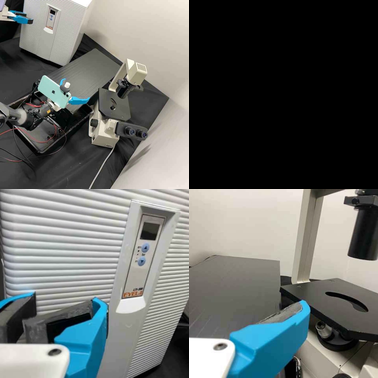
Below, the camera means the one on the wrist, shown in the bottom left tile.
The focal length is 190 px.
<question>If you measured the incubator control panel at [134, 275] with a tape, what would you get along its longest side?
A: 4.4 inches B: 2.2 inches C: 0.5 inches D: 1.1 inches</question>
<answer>A</answer>
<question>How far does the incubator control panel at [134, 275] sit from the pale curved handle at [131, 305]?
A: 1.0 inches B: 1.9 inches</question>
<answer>B</answer>
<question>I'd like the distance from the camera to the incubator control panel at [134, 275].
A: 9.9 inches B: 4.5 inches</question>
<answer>A</answer>
